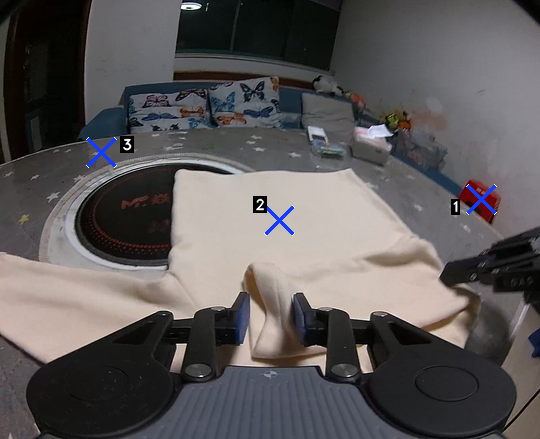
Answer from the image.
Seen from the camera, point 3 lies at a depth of 398 millimeters.
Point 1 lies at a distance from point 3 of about 2055 millimeters.
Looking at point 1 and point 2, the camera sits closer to point 2.
